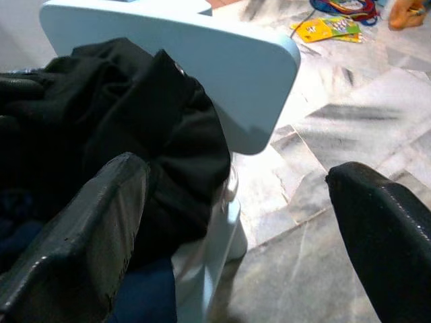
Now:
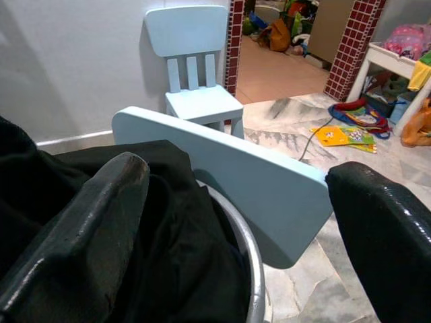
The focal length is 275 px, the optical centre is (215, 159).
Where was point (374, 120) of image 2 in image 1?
[360, 6]
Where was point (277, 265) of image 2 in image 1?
[248, 150]
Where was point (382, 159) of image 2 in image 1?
[367, 48]
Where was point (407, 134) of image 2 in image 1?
[396, 15]
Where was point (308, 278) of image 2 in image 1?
[294, 173]
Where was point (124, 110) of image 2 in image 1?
[49, 1]
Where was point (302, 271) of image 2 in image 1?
[288, 168]
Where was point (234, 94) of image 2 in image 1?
out of view
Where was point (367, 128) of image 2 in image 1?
[352, 15]
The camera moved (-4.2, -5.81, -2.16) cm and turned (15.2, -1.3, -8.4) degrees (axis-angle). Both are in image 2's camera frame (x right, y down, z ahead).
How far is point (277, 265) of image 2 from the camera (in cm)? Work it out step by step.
Same point in image 1: (248, 150)
Lens distortion: small
With the camera's turn undone = (248, 150) rotated by (-15.2, 1.3, 8.4) degrees = (251, 230)
Parallax in y = 230 - 265 = -35 px
Pixels from centre = 230 - 159 = 71 px
Depth = (focal length * move down - pixels from centre * move ahead) / parallax = (275 * (-5.81) - 71 * (-2.16)) / (-35) = (-1597.75 - (-153.36)) / (-35) = -1444.39 / (-35) = 41.3 cm
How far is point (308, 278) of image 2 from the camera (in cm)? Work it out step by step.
Same point in image 1: (294, 173)
Lens distortion: small
With the camera's turn undone = (294, 173) rotated by (-15.2, 1.3, 8.4) degrees = (297, 262)
Parallax in y = 262 - 278 = -16 px
Pixels from centre = 262 - 159 = 103 px
Depth = (focal length * move down - pixels from centre * move ahead) / parallax = (275 * (-5.81) - 103 * (-2.16)) / (-16) = (-1597.75 - (-222.48)) / (-16) = -1375.27 / (-16) = 86.0 cm
